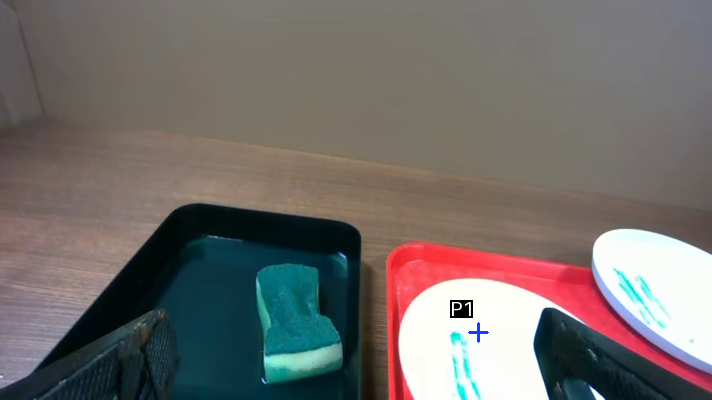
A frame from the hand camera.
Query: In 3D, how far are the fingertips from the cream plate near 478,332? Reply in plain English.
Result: 25.9 cm from the fingertips.
